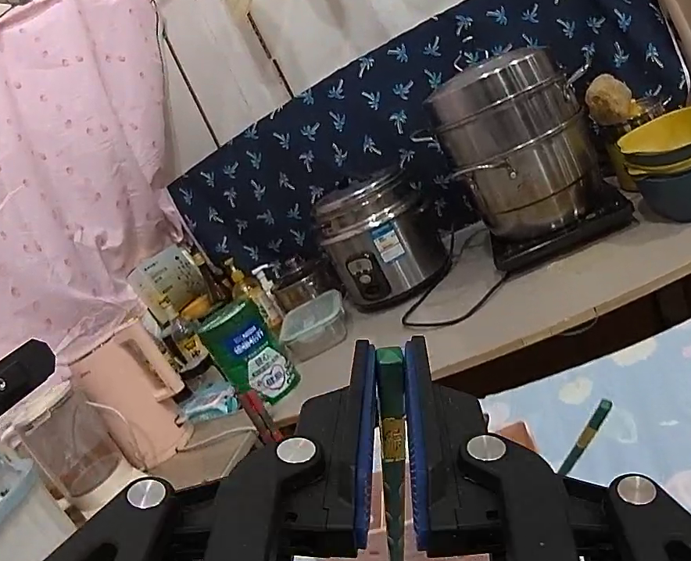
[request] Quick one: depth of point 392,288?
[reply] Approximately 39.7 in.
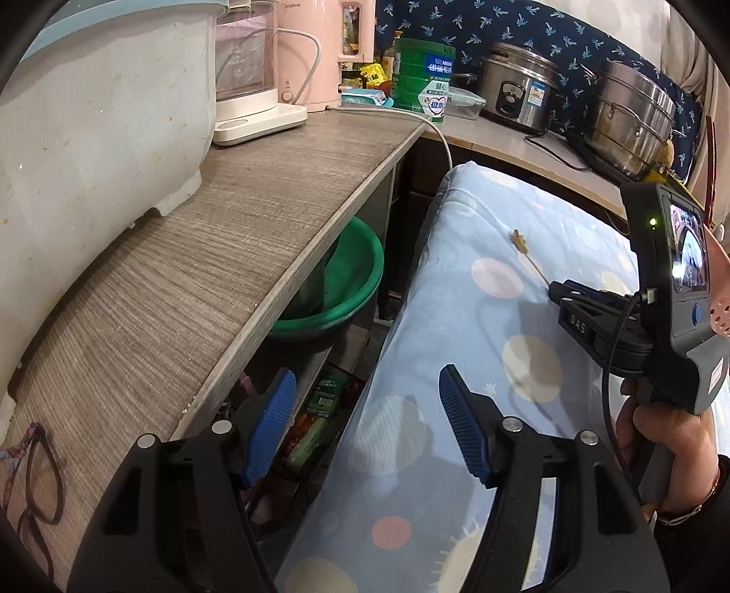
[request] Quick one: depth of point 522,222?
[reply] Approximately 11.1 in.
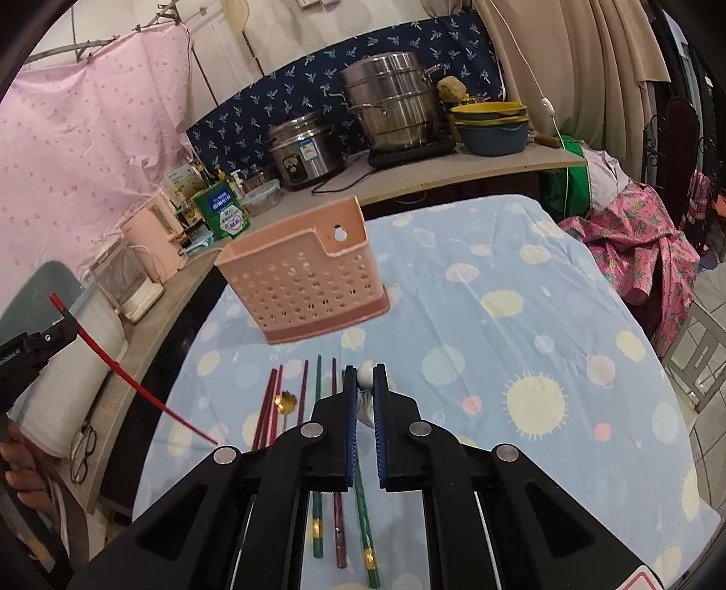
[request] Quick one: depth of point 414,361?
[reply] Approximately 11.8 in.
